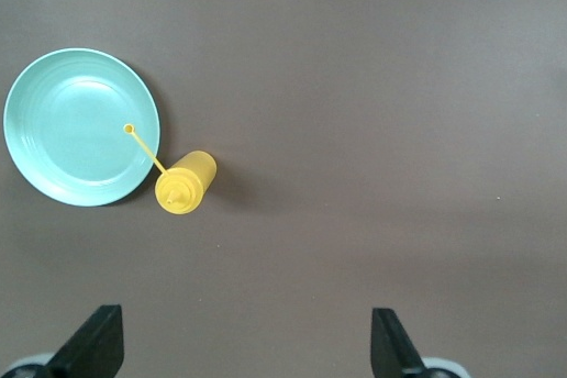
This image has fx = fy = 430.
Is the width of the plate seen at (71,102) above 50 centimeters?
no
